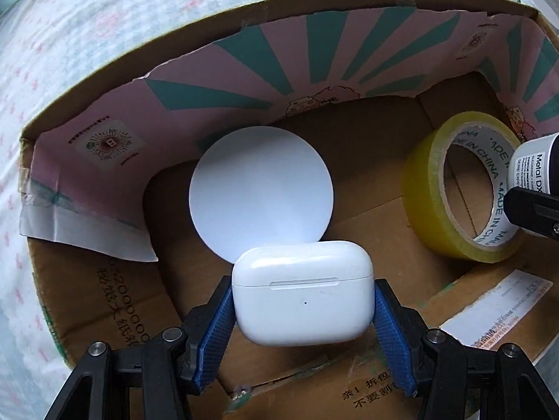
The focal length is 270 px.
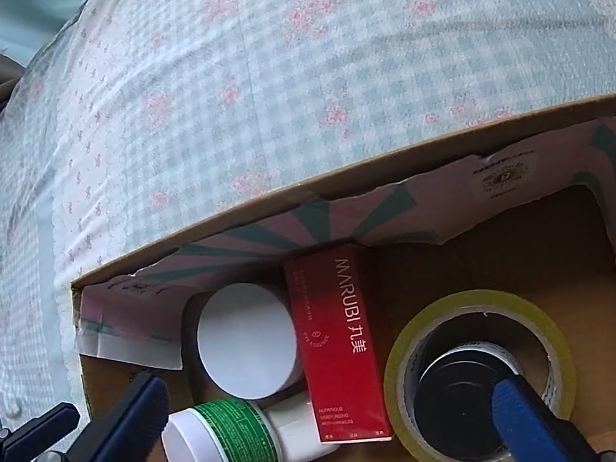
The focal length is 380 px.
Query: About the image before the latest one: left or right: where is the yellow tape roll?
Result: Right
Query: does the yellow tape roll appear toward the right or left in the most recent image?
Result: Right
